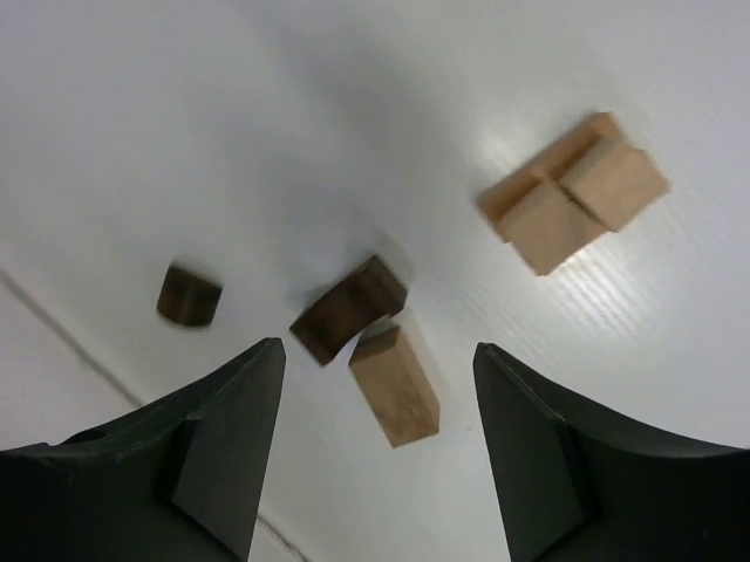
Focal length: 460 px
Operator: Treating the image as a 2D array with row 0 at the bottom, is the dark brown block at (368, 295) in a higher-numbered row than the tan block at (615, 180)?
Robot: No
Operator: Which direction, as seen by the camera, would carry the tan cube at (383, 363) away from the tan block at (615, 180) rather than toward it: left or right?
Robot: Left
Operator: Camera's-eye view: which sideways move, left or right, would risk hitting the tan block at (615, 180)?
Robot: Right
